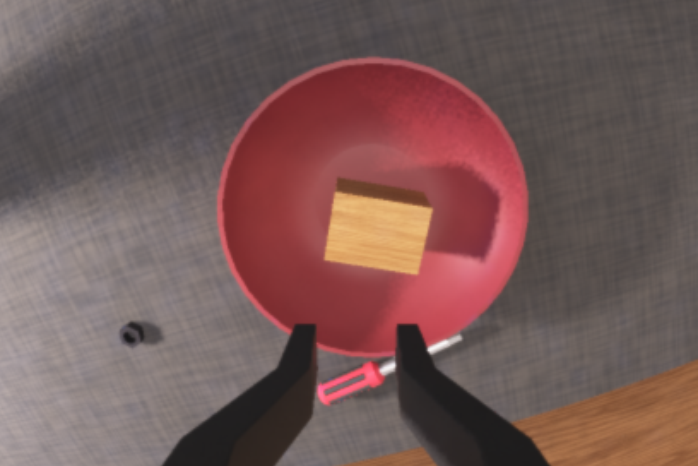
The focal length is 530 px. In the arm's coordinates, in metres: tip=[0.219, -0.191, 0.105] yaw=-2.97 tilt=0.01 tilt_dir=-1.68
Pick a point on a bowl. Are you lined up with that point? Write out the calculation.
Bowl: at (378, 146)
Going straight down, the gripper lands at: (355, 196)
Offset right in the picture ≈ 0.014 m
Offset up in the picture ≈ 0.021 m
Picture right, in the arm's axes = (cos(yaw), sin(yaw)) = (cos(-2.97), sin(-2.97)) = (-0.985, -0.171)
Picture up, in the arm's axes = (-sin(yaw), cos(yaw)) = (0.171, -0.985)
Move = offset right * picture right + offset up * picture up = 0.014 * (-0.985, -0.171) + 0.021 * (0.171, -0.985) = (-0.010, -0.023) m
New position = tip + move = (0.219, -0.191) + (-0.010, -0.023) = (0.209, -0.214) m
Length of the move = sqrt((-0.010)^2 + (-0.023)^2) = 0.025 m
Lined up (within 0.02 m)? 0.025 >= 0.02, so no
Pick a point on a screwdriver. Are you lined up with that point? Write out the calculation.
Screwdriver: at (366, 376)
Going straight down, the gripper lands at: (355, 196)
Offset right in the picture ≈ 0.008 m
Offset up in the picture ≈ -0.130 m
Picture right, in the arm's axes = (cos(yaw), sin(yaw)) = (cos(-2.97), sin(-2.97)) = (-0.985, -0.171)
Picture up, in the arm's axes = (-sin(yaw), cos(yaw)) = (0.171, -0.985)
Move = offset right * picture right + offset up * picture up = 0.008 * (-0.985, -0.171) + (-0.130) * (0.171, -0.985) = (-0.030, 0.127) m
New position = tip + move = (0.219, -0.191) + (-0.030, 0.127) = (0.189, -0.064) m
Length of the move = sqrt((-0.030)^2 + 0.127^2) = 0.130 m
Lined up (within 0.02 m)? 0.130 >= 0.02, so no
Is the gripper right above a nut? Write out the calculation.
Nut: at (129, 338)
Going straight down, the gripper lands at: (355, 196)
Offset right in the picture ≈ -0.165 m
Offset up in the picture ≈ -0.111 m
Picture right, in the arm's axes = (cos(yaw), sin(yaw)) = (cos(-2.97), sin(-2.97)) = (-0.985, -0.171)
Picture up, in the arm's axes = (-sin(yaw), cos(yaw)) = (0.171, -0.985)
Move = offset right * picture right + offset up * picture up = -0.165 * (-0.985, -0.171) + (-0.111) * (0.171, -0.985) = (0.144, 0.138) m
New position = tip + move = (0.219, -0.191) + (0.144, 0.138) = (0.363, -0.053) m
Length of the move = sqrt(0.144^2 + 0.138^2) = 0.199 m
Lined up (within 0.02 m)? 0.199 >= 0.02, so no
